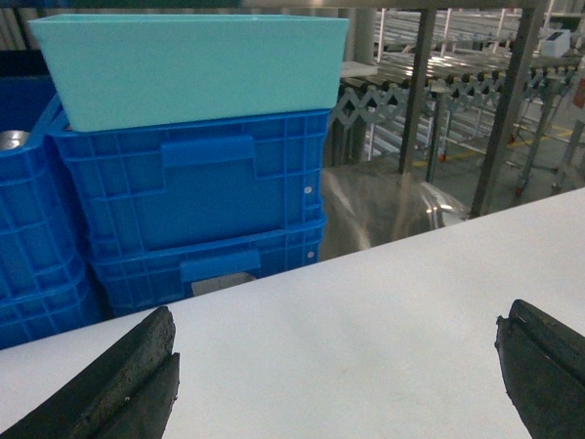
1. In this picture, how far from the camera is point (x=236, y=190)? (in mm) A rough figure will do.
500 millimeters
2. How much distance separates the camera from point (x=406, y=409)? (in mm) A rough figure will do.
357 millimeters
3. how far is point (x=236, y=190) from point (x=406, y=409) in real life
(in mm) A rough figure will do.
310 millimeters
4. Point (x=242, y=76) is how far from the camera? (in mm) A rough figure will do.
432 millimeters
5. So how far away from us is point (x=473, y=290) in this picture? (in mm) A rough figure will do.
513 millimeters
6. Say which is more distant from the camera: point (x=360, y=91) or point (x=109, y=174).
point (x=360, y=91)
